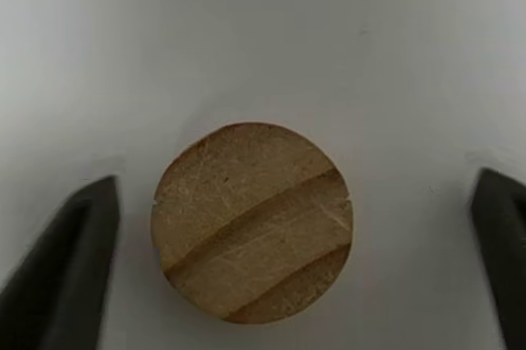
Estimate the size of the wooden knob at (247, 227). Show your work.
True size ≈ 3.4 cm
Opposite edges: (182, 293), (323, 152)
Size in the image = √((323 − 182)² + (293 − 152)²) = 199 px
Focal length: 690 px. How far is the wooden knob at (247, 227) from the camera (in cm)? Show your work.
Distance = focal length × true size / size in the image = 690 × 3.4 / 199 = 11.8 cm
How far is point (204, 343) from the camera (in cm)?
13.4
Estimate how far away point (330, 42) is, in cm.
13.8
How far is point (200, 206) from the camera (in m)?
0.117
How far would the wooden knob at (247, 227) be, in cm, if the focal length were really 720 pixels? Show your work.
Distance = focal length × true size / size in the image = 720 × 3.4 / 199 = 12.3 cm
